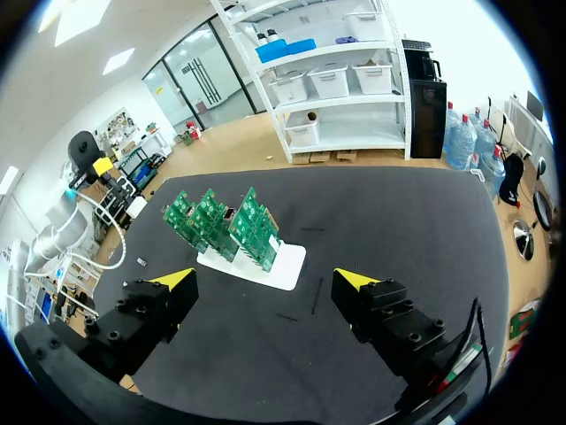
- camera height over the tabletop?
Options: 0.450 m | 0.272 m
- 0.272 m
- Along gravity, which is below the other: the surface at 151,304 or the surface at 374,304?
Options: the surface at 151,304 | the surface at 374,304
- the surface at 374,304
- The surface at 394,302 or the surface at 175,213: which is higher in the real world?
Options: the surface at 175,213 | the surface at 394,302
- the surface at 394,302
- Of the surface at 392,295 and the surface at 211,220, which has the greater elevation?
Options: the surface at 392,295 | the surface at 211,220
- the surface at 392,295
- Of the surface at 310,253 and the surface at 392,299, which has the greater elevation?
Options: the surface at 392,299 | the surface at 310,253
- the surface at 392,299
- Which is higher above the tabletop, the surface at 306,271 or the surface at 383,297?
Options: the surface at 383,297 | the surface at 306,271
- the surface at 383,297
